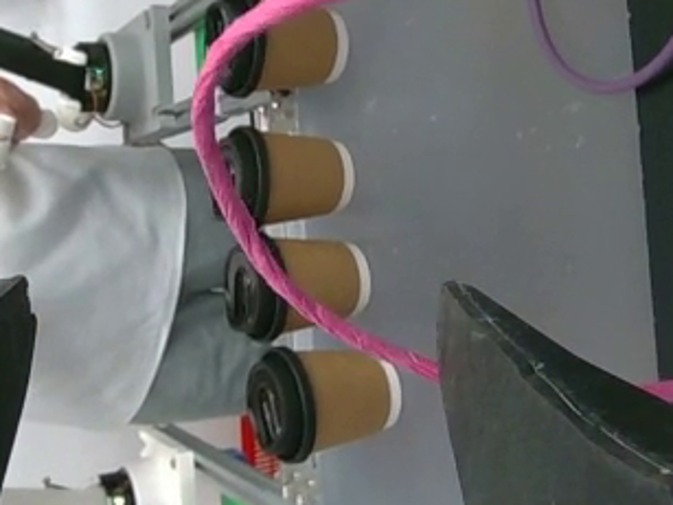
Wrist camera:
Comparing point (261,431) with point (49,104), the nearer to the camera is point (261,431).
As the crow flies, point (413,249) to point (49,104) is 25 inches.
From the lens, point (347,424) is about 26 inches away.
